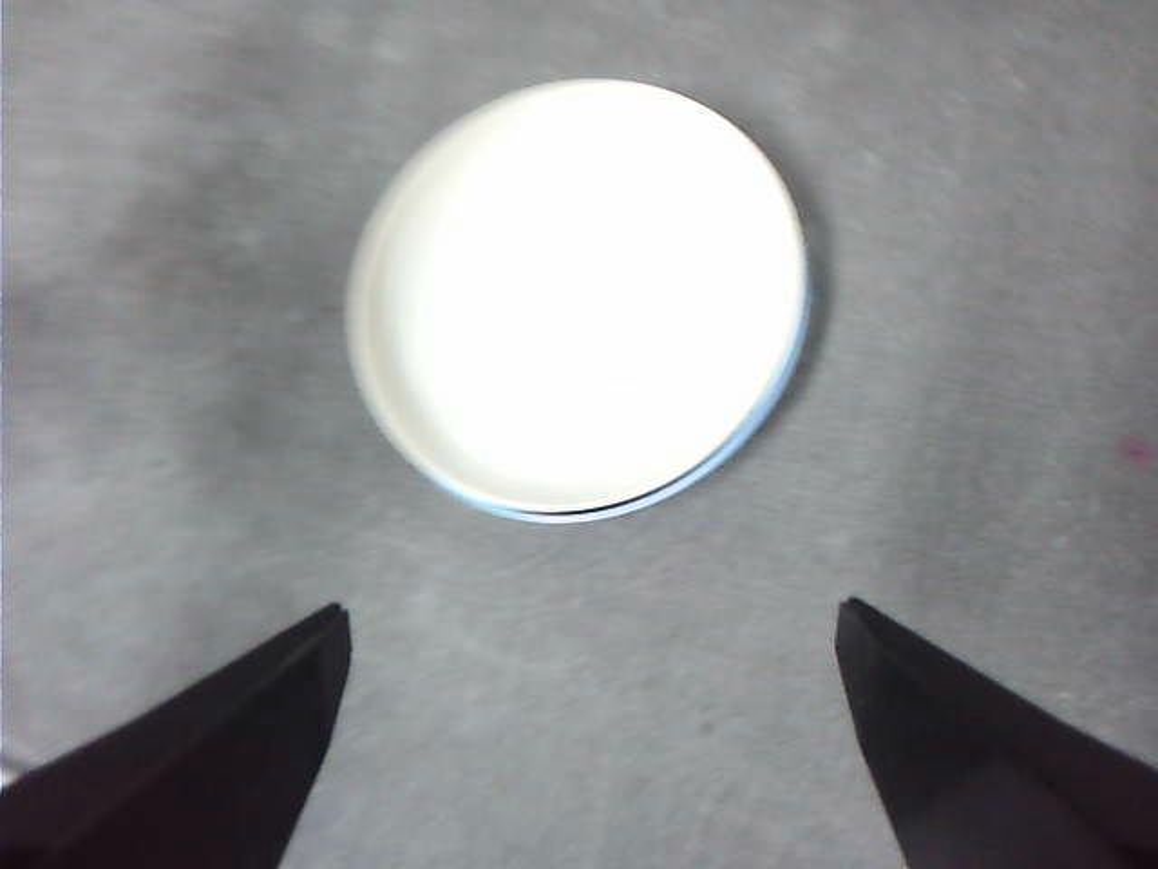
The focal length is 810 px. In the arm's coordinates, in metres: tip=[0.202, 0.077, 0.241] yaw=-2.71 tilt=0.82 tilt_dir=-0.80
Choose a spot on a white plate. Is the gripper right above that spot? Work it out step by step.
White plate: at (579, 288)
Where the gripper would land: (777, 714)
Offset right in the image ≈ -0.077 m
Offset up in the image ≈ 0.193 m
Image right, in the arm's axes = (cos(yaw), sin(yaw)) = (cos(-2.71), sin(-2.71)) = (-0.908, -0.418)
Image up, in the arm's axes = (-sin(yaw), cos(yaw)) = (0.418, -0.908)
Move = offset right × image right + offset up × image up = -0.077 × (-0.908, -0.418) + 0.193 × (0.418, -0.908) = (0.151, -0.143) m
Goal = tip + move = (0.202, 0.077) + (0.151, -0.143) = (0.353, -0.066) m
Length of the move = √(0.151² + (-0.143)²) = 0.208 m
Lined up (within 0.02 m)? 0.208 ≥ 0.02, so no
